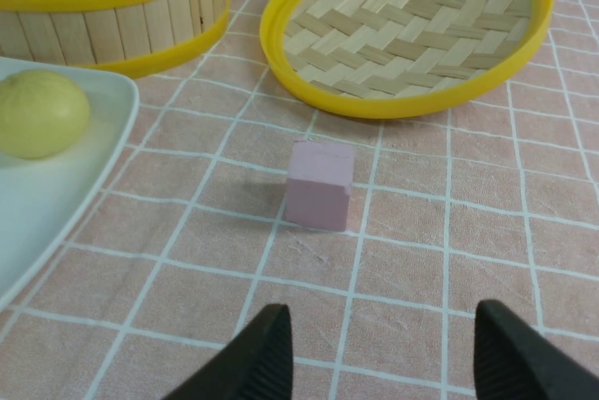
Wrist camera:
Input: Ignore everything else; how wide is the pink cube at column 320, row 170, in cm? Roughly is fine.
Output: Around 3 centimetres across.
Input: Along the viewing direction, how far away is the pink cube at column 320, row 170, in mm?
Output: That's 265 millimetres.
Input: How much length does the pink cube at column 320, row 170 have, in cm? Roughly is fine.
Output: Estimated 5 centimetres.
